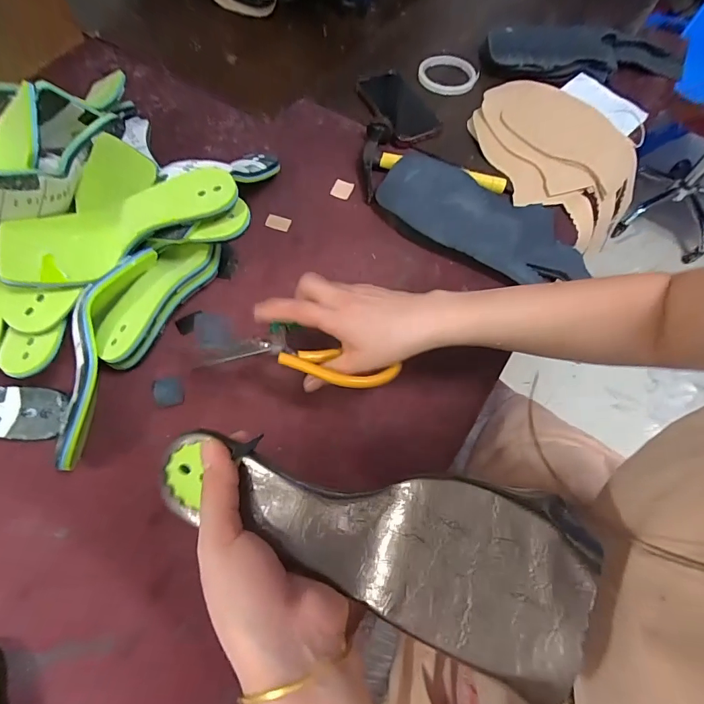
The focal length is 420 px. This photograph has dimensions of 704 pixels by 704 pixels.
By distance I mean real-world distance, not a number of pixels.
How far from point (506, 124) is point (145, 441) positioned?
24.95 inches

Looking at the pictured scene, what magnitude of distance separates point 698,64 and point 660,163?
45.2cm

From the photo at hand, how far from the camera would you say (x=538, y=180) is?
0.580 m

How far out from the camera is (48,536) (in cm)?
35.8

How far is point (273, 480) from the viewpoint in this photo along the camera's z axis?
238mm

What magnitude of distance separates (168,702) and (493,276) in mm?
512

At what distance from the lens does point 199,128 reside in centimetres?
62.0

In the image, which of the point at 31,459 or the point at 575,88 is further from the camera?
the point at 575,88

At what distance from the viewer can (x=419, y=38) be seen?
0.729m

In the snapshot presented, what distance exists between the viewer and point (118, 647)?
0.320 metres

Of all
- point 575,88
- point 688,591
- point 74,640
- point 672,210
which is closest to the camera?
point 688,591

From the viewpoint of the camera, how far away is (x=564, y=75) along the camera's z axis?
687mm

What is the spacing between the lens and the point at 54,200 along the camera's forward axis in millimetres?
395

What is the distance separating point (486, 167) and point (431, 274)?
0.677 feet

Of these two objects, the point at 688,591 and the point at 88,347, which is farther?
the point at 88,347

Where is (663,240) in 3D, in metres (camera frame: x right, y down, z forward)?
(1.073, -0.383, 1.485)

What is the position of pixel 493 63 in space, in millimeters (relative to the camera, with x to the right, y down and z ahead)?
(222, -455, 679)

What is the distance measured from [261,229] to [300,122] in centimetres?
22.6

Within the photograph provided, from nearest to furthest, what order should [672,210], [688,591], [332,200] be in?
[688,591], [332,200], [672,210]

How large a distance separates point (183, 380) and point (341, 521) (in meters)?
0.267

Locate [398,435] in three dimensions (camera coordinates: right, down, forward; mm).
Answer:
(46, 83, 418)

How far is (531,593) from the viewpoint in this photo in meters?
0.178

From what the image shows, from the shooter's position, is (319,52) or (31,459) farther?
(319,52)
